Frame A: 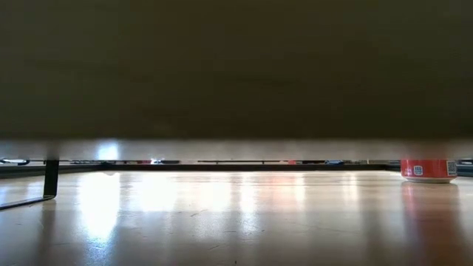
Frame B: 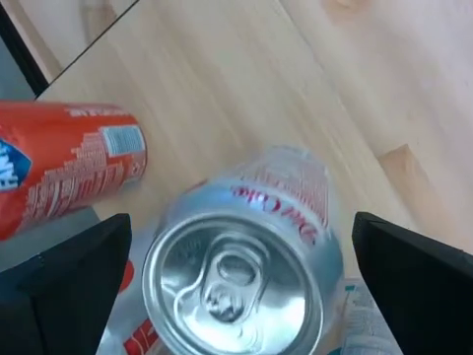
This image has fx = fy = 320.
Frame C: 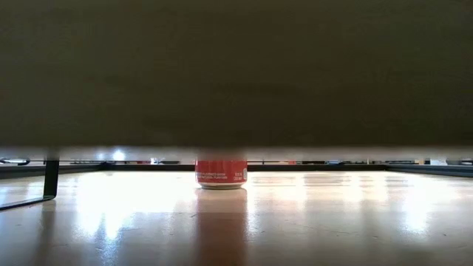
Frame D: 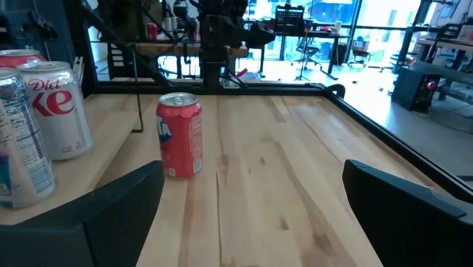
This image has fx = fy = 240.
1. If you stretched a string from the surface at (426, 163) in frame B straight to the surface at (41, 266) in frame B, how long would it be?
The 3D distance between the surface at (426, 163) in frame B and the surface at (41, 266) in frame B comes to 0.239 metres.
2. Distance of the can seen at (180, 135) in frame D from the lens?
The range from the camera to the can seen at (180, 135) in frame D is 0.335 metres.
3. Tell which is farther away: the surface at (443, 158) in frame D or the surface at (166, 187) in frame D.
Comparing the surface at (443, 158) in frame D with the surface at (166, 187) in frame D, the object at greater depth is the surface at (443, 158) in frame D.
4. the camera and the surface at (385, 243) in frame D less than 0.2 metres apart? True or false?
true
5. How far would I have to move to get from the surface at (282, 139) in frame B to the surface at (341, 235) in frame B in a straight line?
Between the surface at (282, 139) in frame B and the surface at (341, 235) in frame B, the distance is 0.071 metres.
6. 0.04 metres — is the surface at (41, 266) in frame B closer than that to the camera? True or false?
false
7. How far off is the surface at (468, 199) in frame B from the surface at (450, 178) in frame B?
A straight line from the surface at (450, 178) in frame B to the surface at (468, 199) in frame B would be 0.019 metres long.
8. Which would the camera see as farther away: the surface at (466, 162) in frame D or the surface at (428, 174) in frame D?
Of the surface at (466, 162) in frame D and the surface at (428, 174) in frame D, the camera is farther from the surface at (466, 162) in frame D.
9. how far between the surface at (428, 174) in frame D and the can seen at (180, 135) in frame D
The distance from the surface at (428, 174) in frame D to the can seen at (180, 135) in frame D is 0.427 metres.
